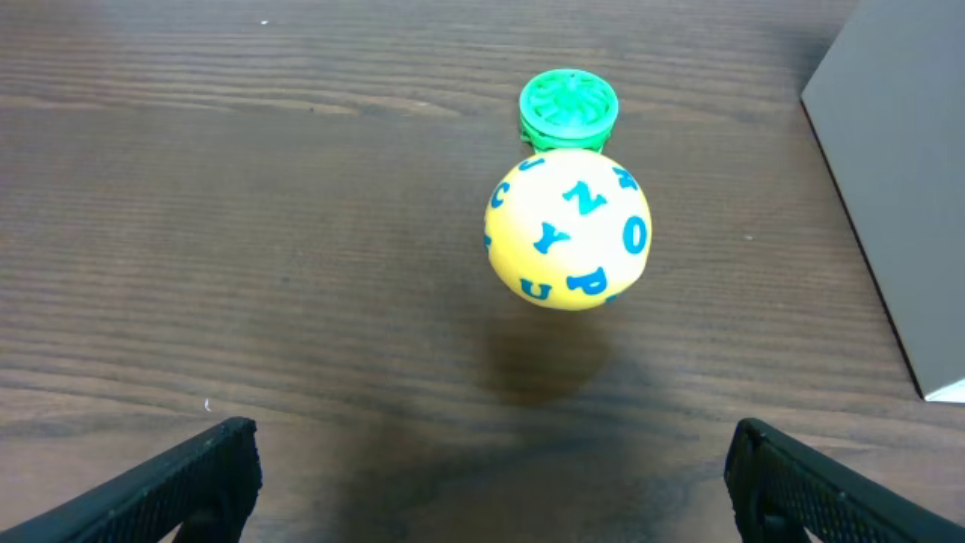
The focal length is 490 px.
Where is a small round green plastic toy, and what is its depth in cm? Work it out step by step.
Position in the image: (567, 98)
Opposite edges: (520, 110), (617, 110)
Size in the image = 617 − 520 = 97 px
Physical size ≈ 5.0 cm
Depth = focal length × physical size ÷ size in the image = 490 × 5.0 ÷ 97 = 25.3 cm
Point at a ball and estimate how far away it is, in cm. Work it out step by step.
Position in the image: (567, 211)
Opposite edges: (486, 230), (650, 230)
Size in the image = 650 − 486 = 164 px
Physical size ≈ 6.0 cm
Depth = focal length × physical size ÷ size in the image = 490 × 6.0 ÷ 164 = 17.9 cm
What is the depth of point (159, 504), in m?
0.07
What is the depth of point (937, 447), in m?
0.18
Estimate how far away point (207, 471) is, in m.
0.08
